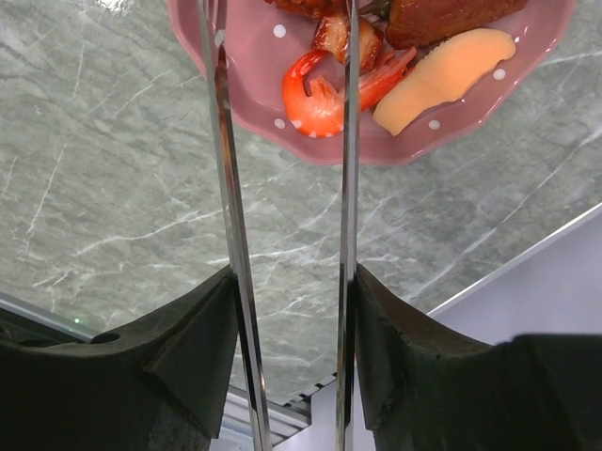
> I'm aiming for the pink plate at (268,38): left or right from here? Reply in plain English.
For alignment with the pink plate, the direction of travel is left.
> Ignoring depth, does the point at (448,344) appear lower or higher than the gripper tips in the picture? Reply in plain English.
The point at (448,344) is lower in the picture.
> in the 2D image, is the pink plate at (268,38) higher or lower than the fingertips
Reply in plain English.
In the 2D image, the pink plate at (268,38) appears higher than the fingertips.
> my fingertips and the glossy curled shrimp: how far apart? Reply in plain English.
Measured from the fingertips, the glossy curled shrimp is 0.100 m away.
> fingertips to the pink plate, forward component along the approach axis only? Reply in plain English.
Looking down the gripper's axis, the fingertips are behind the pink plate by 0.116 m.
